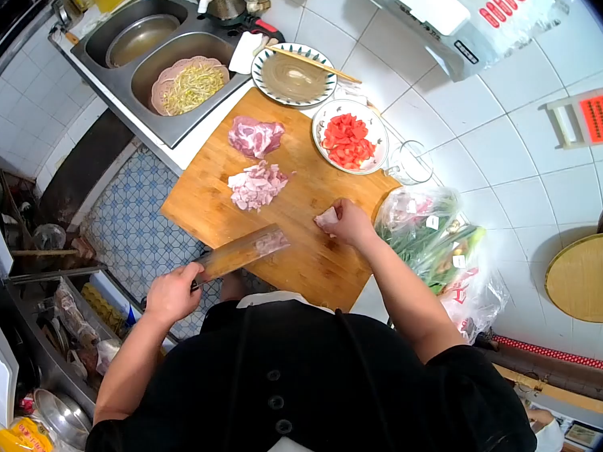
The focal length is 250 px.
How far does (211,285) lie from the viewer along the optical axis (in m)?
1.211

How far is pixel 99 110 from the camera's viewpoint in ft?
3.262

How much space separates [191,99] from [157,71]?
0.169 meters

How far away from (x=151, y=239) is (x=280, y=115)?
1029 mm

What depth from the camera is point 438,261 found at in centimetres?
58.5

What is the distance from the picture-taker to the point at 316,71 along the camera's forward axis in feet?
1.708

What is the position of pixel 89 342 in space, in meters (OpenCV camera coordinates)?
(-0.815, 0.449, 0.607)

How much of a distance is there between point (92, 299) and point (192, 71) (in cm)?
119.1

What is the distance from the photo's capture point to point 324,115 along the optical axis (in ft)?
1.719

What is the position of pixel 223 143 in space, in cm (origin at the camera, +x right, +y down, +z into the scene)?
(-16.7, -17.9, 49.8)

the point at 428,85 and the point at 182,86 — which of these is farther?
the point at 182,86

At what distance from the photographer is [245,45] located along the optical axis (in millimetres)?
515

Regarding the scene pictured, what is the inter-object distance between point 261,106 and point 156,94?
365 mm

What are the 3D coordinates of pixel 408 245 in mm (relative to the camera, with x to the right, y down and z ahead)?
(243, 42, 522)

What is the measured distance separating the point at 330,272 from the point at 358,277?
69 millimetres

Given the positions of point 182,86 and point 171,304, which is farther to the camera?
point 182,86

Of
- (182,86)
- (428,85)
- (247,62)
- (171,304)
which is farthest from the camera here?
(182,86)

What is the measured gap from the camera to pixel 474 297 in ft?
1.745

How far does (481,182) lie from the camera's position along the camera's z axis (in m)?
0.492

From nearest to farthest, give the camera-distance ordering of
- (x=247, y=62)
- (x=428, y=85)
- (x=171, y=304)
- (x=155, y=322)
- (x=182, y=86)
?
(x=155, y=322) → (x=171, y=304) → (x=428, y=85) → (x=247, y=62) → (x=182, y=86)

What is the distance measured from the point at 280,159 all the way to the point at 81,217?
1.317m

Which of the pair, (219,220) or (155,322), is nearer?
(155,322)

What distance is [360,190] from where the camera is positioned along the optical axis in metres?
0.561
